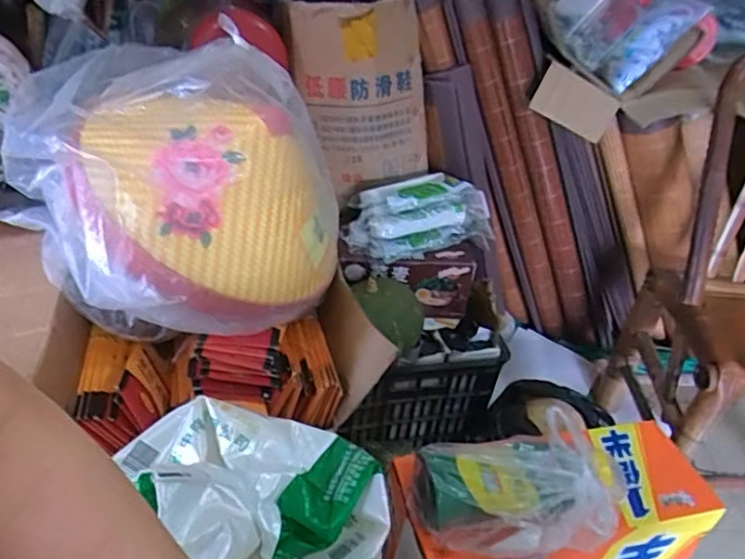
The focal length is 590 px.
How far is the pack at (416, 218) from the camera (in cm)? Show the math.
Edges: (341, 228), (488, 206)
Physical size ~ 27.6 cm
Size in pixels = sqrt((488 - 341)**2 + (228 - 206)**2) = 149 px
Depth = focal length * physical size / size in pixels = 590 * 27.6 / 149 = 109.3 cm
